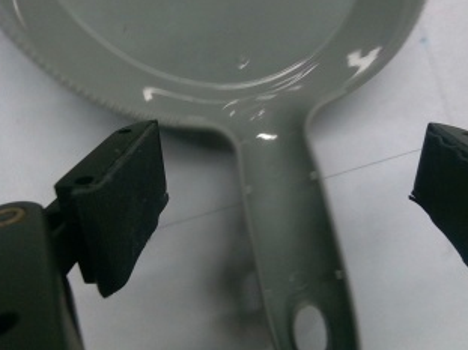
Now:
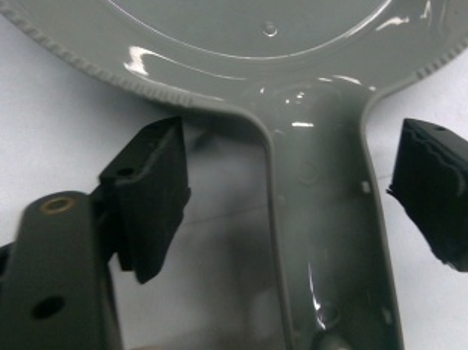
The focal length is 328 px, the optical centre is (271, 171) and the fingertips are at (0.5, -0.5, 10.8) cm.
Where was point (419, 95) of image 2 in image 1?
[368, 102]
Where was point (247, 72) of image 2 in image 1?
[224, 97]
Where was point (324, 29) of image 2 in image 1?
[285, 58]
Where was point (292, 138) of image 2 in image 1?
[257, 147]
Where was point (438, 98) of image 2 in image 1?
[386, 104]
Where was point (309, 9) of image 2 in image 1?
[271, 42]
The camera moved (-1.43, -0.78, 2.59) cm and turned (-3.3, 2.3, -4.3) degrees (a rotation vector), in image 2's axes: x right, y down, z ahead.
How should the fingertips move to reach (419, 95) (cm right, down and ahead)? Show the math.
Match in image 1: (368, 102)
Lens distortion: small
With the camera's turn undone = (368, 102) rotated by (3.3, -2.3, 4.3) degrees = (361, 90)
Shift in x = 361 - 419 = -58 px
Pixels from centre = 361 - 271 = 90 px
Depth = (focal length * move right - pixels from centre * move ahead) / shift = (328 * (-1.43) - 90 * 2.59) / (-58) = (-469.04 - 233.1) / (-58) = -702.14 / (-58) = 12.1 cm
Right of the camera = (x - centre x) * depth / focal length = (419 - 271) * 12.1 / 328 = 5.5 cm
Down from the camera = (y - centre y) * depth / focal length = (95 - 171) * 12.1 / 328 = -2.8 cm
From the fingertips = (right, down, depth) - fingertips = (5.5, -2.8, 12.1) - (0.5, -0.5, 10.8) = (5.0, -2.3, 1.3) cm
Between the fingers? no
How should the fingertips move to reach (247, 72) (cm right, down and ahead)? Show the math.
Match in image 1: (224, 97)
Lens distortion: small
With the camera's turn undone = (224, 97) rotated by (3.3, -2.3, 4.3) degrees = (216, 72)
Shift in x = 216 - 247 = -31 px
Pixels from centre = 216 - 271 = -55 px
Depth = (focal length * move right - pixels from centre * move ahead) / shift = (328 * (-1.43) - (-55) * 2.59) / (-31) = (-469.04 - (-142.45)) / (-31) = -326.59 / (-31) = 10.5 cm
Right of the camera = (x - centre x) * depth / focal length = (247 - 271) * 10.5 / 328 = -0.8 cm
Down from the camera = (y - centre y) * depth / focal length = (72 - 171) * 10.5 / 328 = -3.2 cm
From the fingertips = (right, down, depth) - fingertips = (-0.8, -3.2, 10.5) - (0.5, -0.5, 10.8) = (-1.3, -2.7, -0.3) cm
Between the fingers? no
